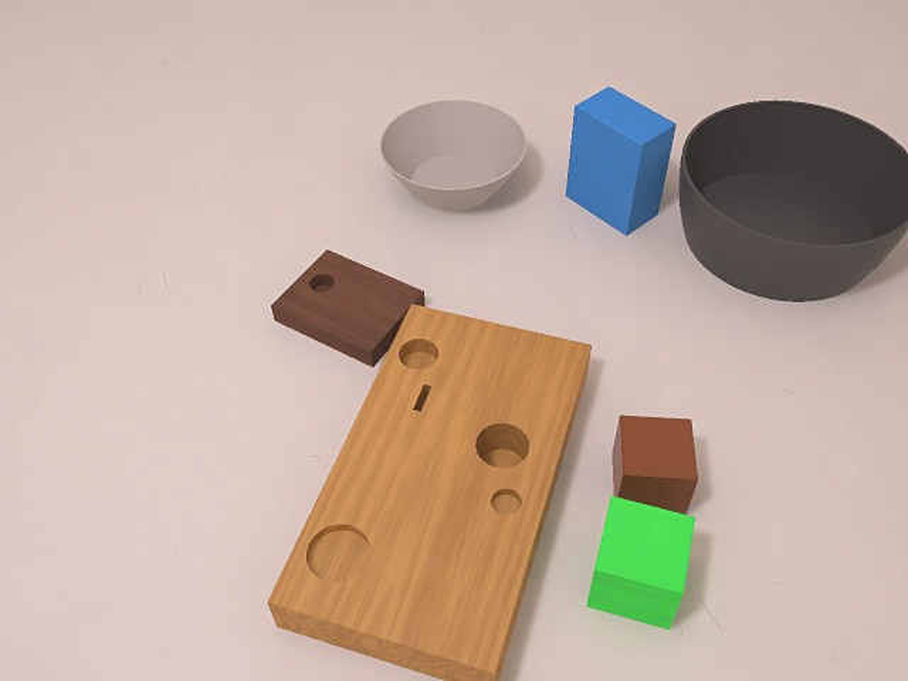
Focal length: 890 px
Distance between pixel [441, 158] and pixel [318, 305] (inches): 6.6
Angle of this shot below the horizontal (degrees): 49
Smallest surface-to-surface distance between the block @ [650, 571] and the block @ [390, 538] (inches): 1.1
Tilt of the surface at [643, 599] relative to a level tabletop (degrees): 90
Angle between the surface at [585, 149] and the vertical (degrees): 0
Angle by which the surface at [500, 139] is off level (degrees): 59
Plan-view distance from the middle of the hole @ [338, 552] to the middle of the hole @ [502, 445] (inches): 3.8
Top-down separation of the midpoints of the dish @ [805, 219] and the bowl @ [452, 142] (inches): 8.5
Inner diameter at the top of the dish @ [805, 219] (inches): 5.3
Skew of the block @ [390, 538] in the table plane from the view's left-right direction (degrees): 72
